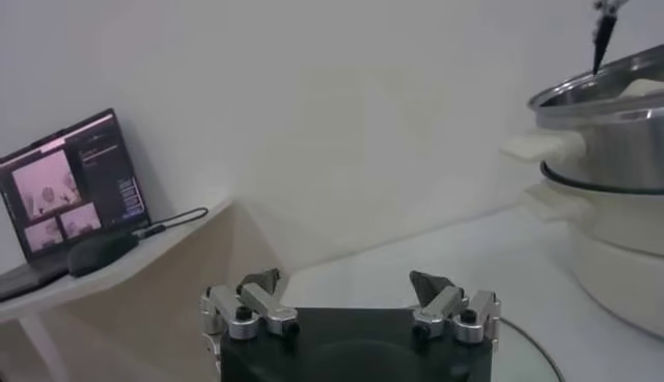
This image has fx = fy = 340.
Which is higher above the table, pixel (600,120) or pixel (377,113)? Pixel (377,113).
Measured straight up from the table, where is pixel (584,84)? Approximately 212 millimeters.
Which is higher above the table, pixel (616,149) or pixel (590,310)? Pixel (616,149).
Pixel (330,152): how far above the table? Approximately 218 millimeters.
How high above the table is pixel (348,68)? Approximately 350 millimeters.
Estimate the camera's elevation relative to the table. Approximately 285 millimeters.
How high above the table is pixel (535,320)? Approximately 0 millimeters.
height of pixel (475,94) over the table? Approximately 225 millimeters.
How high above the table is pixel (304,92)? Approximately 342 millimeters.
